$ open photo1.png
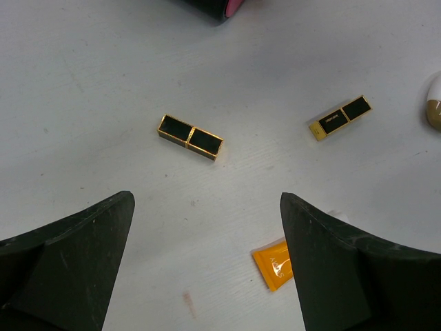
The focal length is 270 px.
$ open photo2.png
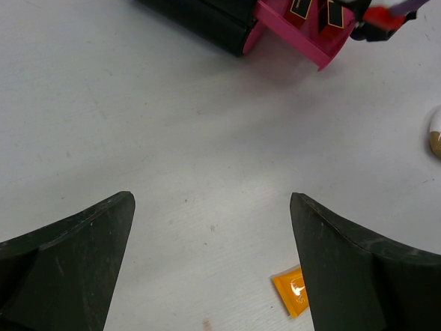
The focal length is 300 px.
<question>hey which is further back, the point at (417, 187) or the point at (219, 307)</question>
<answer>point at (417, 187)</answer>
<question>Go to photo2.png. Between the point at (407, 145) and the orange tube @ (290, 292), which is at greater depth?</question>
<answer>point at (407, 145)</answer>
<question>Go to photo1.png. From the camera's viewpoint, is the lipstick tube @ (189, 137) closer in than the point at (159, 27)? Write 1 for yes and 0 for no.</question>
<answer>1</answer>
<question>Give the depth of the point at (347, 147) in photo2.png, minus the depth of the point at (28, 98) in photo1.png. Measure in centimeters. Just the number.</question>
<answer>8.1</answer>
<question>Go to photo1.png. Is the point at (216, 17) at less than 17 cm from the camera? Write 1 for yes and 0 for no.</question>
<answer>0</answer>
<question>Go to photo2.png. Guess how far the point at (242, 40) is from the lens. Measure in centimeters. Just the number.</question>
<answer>37.3</answer>
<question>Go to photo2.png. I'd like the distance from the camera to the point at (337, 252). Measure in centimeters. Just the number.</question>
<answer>9.0</answer>
